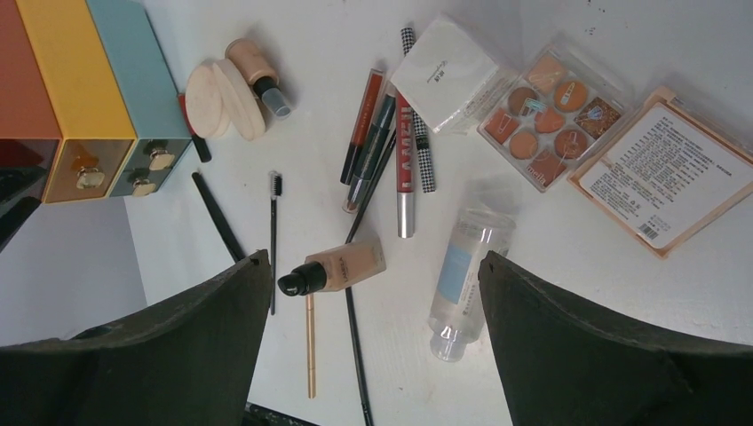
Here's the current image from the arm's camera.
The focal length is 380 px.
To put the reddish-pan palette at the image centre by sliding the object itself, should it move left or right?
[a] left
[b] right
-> [a]
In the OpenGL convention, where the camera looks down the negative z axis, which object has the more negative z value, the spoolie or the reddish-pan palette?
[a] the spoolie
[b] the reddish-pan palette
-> [a]
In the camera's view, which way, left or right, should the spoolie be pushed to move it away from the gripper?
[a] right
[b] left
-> [b]
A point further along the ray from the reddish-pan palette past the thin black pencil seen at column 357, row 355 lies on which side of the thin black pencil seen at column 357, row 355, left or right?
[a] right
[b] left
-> [b]
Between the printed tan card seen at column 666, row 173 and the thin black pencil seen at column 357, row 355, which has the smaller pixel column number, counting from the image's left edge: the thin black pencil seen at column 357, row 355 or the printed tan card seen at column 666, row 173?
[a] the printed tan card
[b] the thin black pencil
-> [b]
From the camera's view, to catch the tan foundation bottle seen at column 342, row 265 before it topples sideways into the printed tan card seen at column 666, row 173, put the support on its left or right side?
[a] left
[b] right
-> [b]
